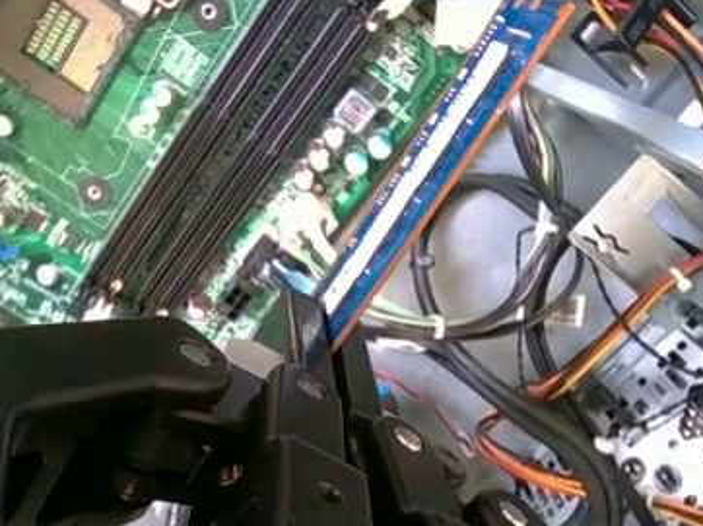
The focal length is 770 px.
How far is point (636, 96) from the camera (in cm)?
27.3
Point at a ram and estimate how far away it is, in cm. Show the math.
Location: (435, 167)
Edge pixels: (329, 321), (540, 3)
Apparent size = sqrt((540 - 329)^2 + (321 - 3)^2) = 382 px
Actual size: about 7.3 cm
Distance = focal length * actual size / apparent size = 770 * 7.3 / 382 = 14.7 cm
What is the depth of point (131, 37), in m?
0.26
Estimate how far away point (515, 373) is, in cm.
32.9
